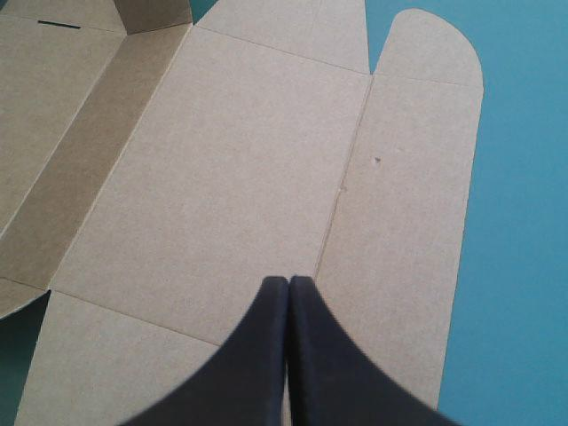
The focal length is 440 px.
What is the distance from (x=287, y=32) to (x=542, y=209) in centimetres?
25.1

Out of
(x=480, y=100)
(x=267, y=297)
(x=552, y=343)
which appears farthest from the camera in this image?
(x=480, y=100)

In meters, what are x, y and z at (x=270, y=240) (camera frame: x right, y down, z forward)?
(-0.009, 0.034, 0.308)

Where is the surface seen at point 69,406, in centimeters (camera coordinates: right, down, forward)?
(-12.8, 12.9, 26.6)

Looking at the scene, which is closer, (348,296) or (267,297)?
(267,297)

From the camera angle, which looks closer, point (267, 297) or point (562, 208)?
point (267, 297)

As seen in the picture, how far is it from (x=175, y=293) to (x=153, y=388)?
58 millimetres

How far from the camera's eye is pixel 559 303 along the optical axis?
28.8cm

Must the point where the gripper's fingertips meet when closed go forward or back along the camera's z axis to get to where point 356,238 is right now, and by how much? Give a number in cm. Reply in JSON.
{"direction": "forward", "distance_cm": 18.3}

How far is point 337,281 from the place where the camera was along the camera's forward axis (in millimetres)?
295

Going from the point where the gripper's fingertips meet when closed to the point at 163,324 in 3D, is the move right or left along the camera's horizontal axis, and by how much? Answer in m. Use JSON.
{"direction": "left", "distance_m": 0.080}

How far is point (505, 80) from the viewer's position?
0.37 meters

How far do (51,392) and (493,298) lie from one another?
28.8 cm

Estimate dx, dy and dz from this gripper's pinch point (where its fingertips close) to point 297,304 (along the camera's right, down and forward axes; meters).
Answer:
(0.002, -0.006, -0.022)

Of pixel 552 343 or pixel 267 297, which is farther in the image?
pixel 552 343

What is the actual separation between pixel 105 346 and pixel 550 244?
30.9 centimetres

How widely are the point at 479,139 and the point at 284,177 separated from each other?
15.9 centimetres

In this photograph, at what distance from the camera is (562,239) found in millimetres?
307

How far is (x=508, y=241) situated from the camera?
311mm

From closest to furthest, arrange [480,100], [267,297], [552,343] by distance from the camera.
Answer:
[267,297]
[552,343]
[480,100]

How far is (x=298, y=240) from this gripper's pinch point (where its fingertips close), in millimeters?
184

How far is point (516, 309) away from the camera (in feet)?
0.95

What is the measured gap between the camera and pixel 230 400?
2.56 inches

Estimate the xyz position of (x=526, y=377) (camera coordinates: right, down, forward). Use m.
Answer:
(0.150, 0.114, 0.272)

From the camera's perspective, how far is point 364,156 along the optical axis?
33.3 cm

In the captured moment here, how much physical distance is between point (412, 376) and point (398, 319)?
34 mm

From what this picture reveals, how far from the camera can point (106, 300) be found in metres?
0.30
